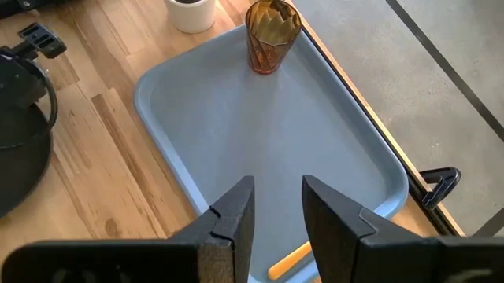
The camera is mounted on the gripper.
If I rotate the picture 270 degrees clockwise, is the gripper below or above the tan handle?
Below.
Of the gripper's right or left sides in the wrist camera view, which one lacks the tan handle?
Left.
